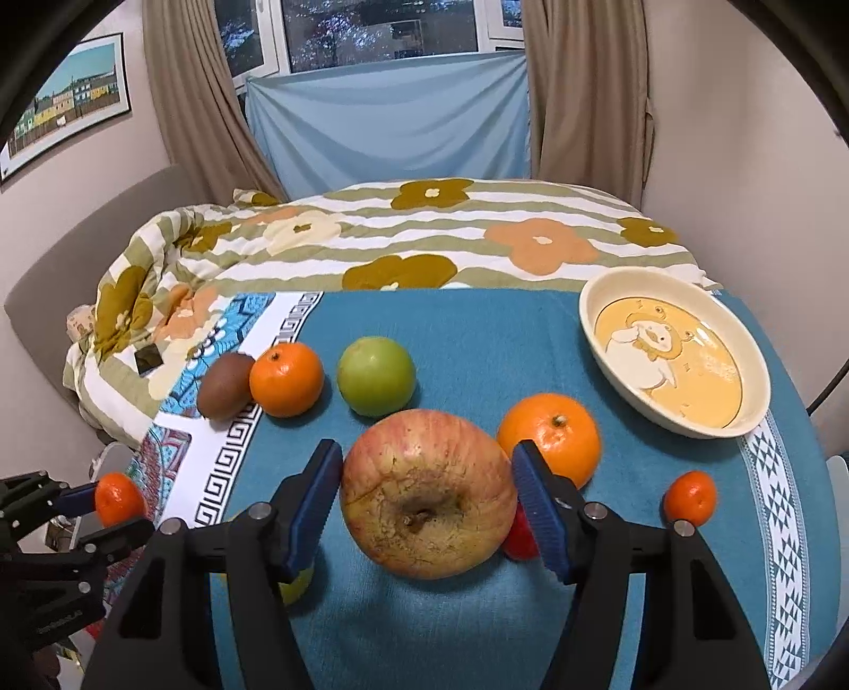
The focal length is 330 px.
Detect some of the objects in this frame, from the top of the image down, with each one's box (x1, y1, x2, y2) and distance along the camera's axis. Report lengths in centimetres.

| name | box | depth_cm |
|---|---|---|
| floral striped blanket | [64, 179, 715, 447] | 67.4 |
| cream yellow bowl | [579, 267, 771, 438] | 22.8 |
| green apple | [337, 337, 416, 418] | 19.8 |
| brown avocado | [197, 352, 255, 422] | 21.3 |

